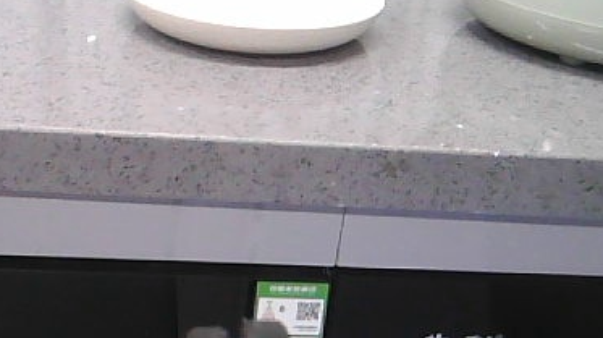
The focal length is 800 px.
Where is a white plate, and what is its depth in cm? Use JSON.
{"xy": [233, 4], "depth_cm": 63.7}
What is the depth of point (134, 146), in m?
0.429
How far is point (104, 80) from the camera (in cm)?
49.1
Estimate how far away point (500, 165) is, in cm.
43.8
